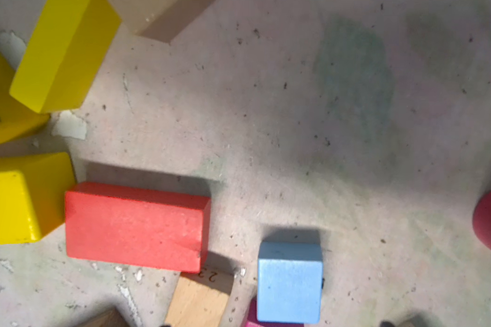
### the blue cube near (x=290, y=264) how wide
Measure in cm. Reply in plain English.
Maybe 2.8 cm.

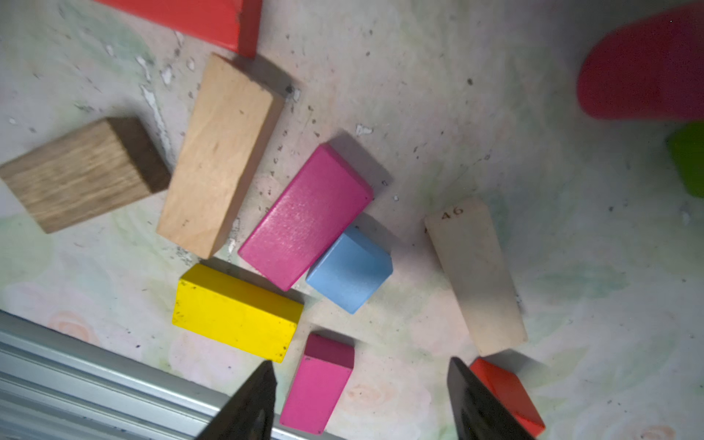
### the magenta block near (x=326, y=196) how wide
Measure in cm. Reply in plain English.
Maybe 2.8 cm.

